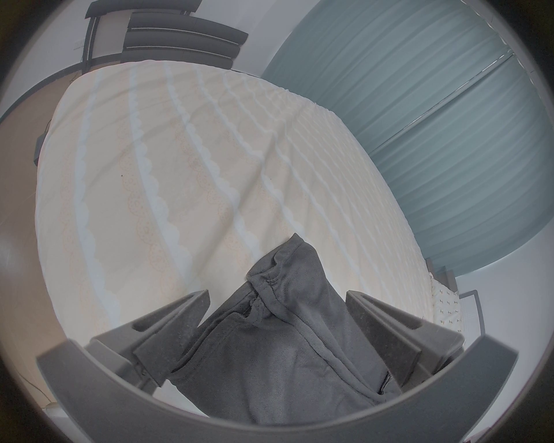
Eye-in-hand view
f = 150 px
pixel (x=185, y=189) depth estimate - 14.1 cm
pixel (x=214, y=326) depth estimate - 10.4 cm
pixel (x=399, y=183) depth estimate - 113.3 cm
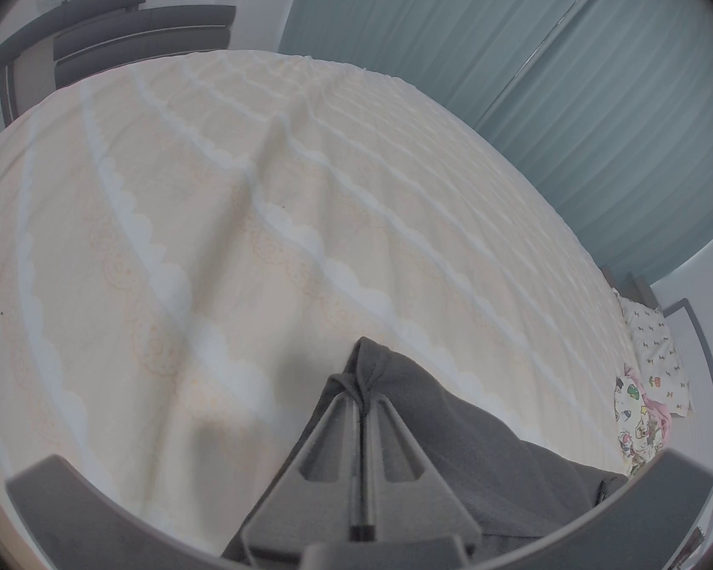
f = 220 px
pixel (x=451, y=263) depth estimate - 17.9 cm
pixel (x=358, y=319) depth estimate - 11.7 cm
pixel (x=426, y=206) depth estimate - 20.8 cm
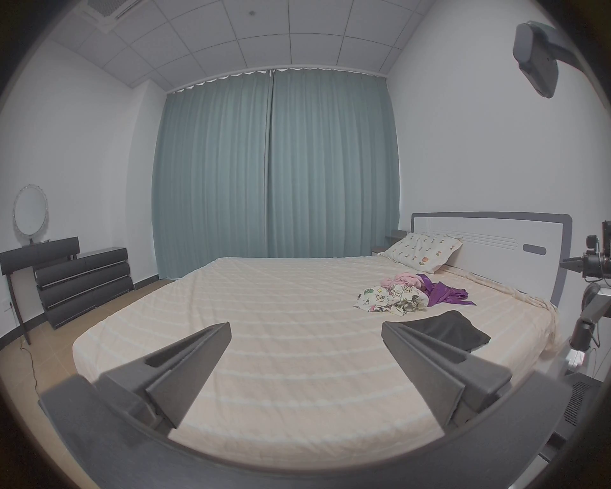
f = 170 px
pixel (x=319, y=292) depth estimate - 81.2 cm
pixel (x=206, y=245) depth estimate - 187.9 cm
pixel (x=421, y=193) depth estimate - 144.6 cm
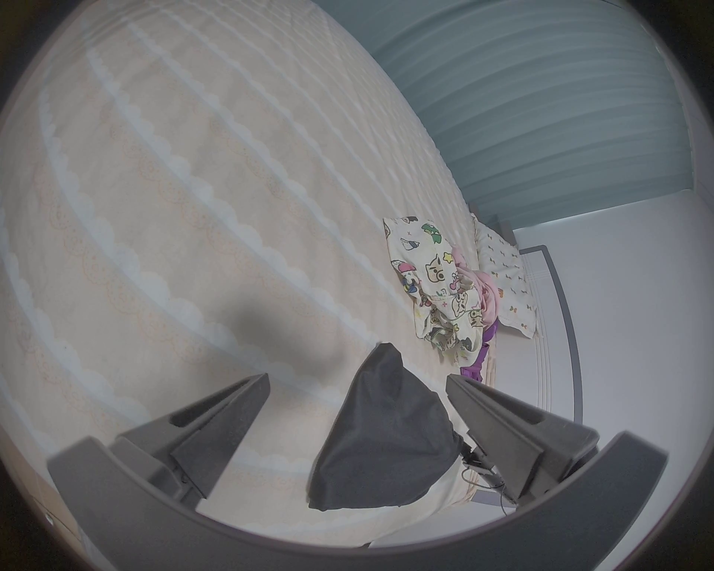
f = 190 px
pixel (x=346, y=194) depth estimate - 24.1 cm
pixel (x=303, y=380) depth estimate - 15.7 cm
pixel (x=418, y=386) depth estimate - 26.2 cm
